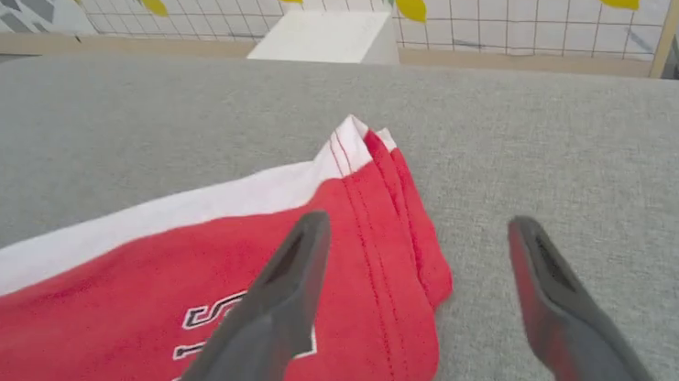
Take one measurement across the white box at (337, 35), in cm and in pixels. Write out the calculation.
Real span ≈ 23.9 cm
Endpoints: (267, 33), (394, 38)
Span in the image = sqrt((394 - 267)^2 + (38 - 33)^2) = 127 px
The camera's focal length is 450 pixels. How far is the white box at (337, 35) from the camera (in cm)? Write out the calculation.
Distance = focal length * real span / span in the image = 450 * 23.9 / 127 = 84.7 cm
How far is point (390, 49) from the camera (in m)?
0.849
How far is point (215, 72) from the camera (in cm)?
35.4
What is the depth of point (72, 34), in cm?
113.6
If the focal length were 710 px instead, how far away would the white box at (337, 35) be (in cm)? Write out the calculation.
Distance = focal length * real span / span in the image = 710 * 23.9 / 127 = 133.6 cm
